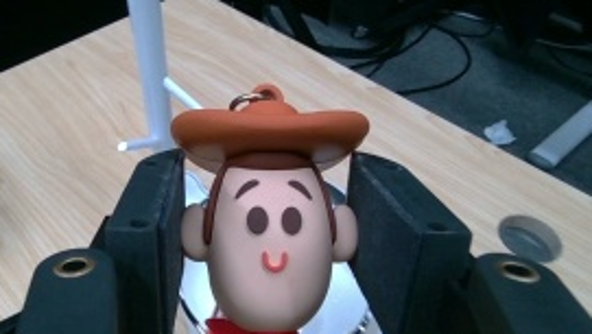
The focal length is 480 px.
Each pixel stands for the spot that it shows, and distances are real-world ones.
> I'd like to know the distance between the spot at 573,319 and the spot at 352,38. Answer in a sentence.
The straight-line distance between the spot at 573,319 and the spot at 352,38 is 175.2 centimetres.
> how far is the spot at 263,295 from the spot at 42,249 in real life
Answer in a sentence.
The segment joining the spot at 42,249 and the spot at 263,295 has a length of 36.1 centimetres.
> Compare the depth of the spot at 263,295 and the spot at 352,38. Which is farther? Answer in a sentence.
Depth comparison of the spot at 263,295 and the spot at 352,38: the farther is the spot at 352,38.
